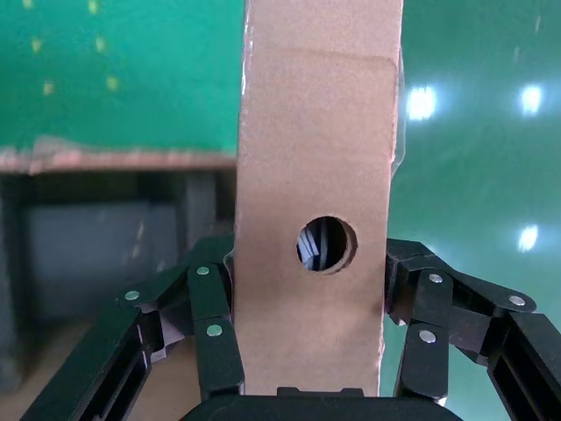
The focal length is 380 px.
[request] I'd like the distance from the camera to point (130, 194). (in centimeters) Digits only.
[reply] 57.8
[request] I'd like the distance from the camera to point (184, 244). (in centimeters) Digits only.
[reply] 55.4
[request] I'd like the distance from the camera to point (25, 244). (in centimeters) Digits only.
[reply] 52.6
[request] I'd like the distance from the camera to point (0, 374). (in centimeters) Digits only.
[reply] 44.4
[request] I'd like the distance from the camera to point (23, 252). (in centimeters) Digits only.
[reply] 51.6
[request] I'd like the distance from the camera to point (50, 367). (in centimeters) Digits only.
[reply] 50.7
